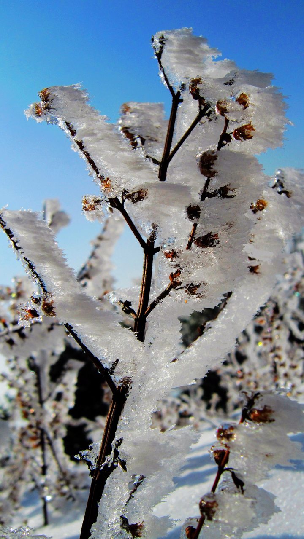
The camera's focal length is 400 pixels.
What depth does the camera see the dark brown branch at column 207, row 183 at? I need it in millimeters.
Somewhere near 118 mm.
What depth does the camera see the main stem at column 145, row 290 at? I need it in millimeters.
Somewhere near 128 mm.
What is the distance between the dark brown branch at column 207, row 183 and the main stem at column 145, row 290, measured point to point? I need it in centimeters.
My estimate is 4 cm.
